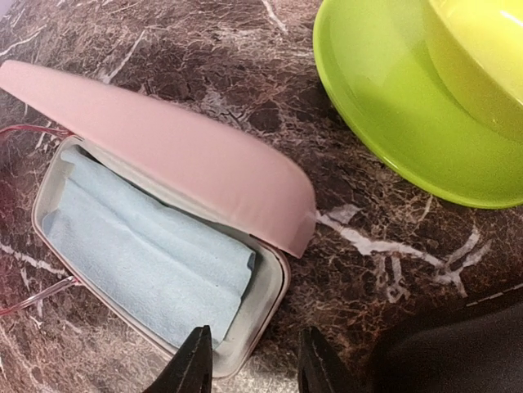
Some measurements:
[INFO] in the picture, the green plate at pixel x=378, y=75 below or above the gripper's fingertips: above
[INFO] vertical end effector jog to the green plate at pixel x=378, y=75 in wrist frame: up: 8.9 centimeters
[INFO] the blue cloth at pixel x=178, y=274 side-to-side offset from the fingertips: left: 3.6 centimeters
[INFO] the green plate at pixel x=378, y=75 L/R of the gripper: right
